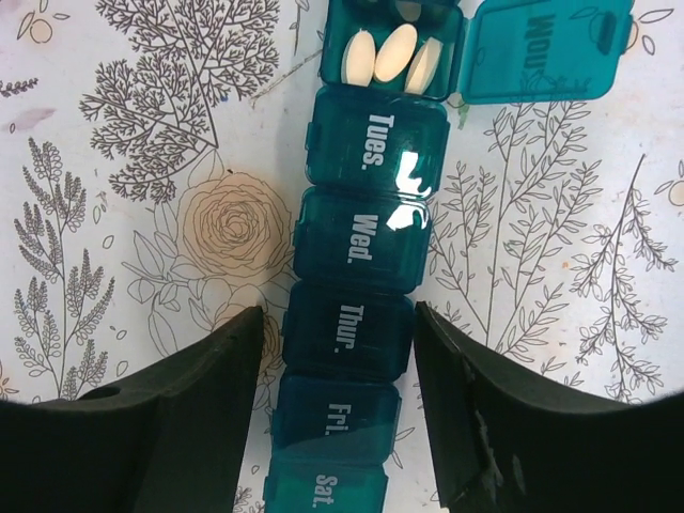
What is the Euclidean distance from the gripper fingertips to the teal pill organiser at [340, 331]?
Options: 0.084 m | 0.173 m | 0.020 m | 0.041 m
0.020 m

